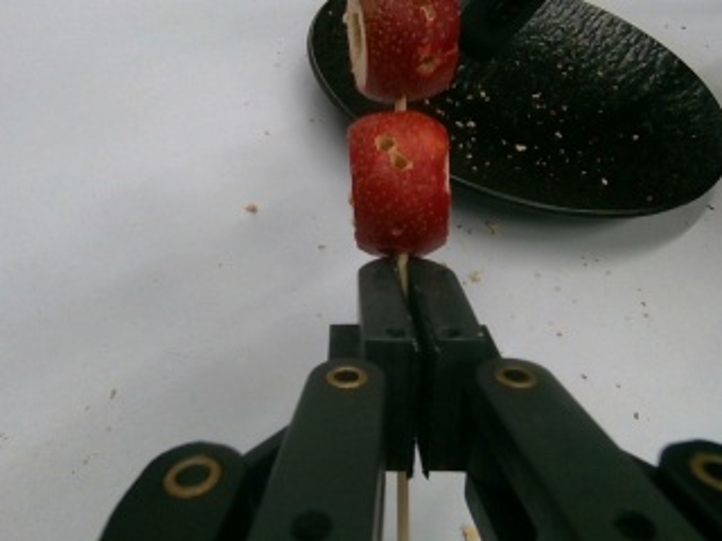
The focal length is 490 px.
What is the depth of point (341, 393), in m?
0.068
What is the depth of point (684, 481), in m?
0.055
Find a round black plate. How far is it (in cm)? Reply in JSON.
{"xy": [583, 118], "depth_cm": 24.5}
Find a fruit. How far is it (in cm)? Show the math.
Position in the image: (395, 138)
Edge pixels: (397, 111), (402, 253)
Size in the image = sqrt((402 - 397)^2 + (253 - 111)^2) = 142 px
Physical size: about 2.6 cm
Distance = focal length * physical size / size in the image = 490 * 2.6 / 142 = 9.0 cm
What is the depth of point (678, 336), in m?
0.180
